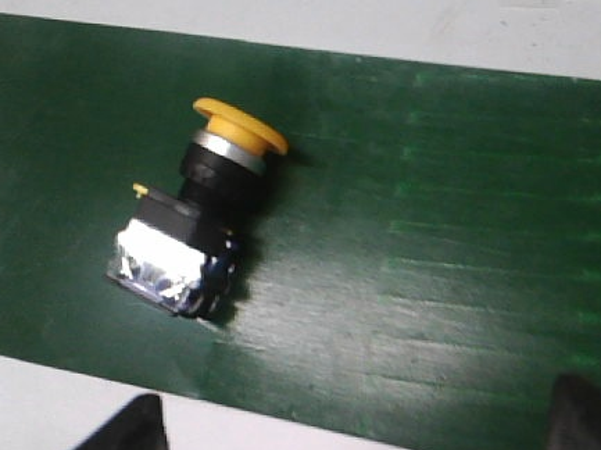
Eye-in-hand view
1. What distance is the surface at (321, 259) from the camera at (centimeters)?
Approx. 26.9cm
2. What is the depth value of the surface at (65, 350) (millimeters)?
Approx. 284mm
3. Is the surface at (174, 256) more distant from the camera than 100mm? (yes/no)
Yes
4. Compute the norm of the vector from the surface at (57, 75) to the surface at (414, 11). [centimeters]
Approx. 17.8cm
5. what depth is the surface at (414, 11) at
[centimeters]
Approx. 36.0cm
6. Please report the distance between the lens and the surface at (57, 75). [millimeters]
Approx. 318mm
